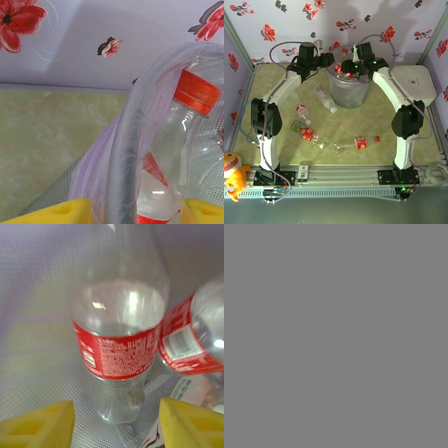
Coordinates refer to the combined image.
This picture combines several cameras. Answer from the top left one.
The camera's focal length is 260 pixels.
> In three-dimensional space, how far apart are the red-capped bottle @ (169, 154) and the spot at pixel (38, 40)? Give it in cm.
roughly 26.5 cm
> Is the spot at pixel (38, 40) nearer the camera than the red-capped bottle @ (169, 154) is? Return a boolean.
false
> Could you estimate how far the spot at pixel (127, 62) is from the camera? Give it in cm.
roughly 46.2 cm
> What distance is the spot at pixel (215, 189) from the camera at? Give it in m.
roughly 0.264 m
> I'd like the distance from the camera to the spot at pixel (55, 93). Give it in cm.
roughly 43.2 cm
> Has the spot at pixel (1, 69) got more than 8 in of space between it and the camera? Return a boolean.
true
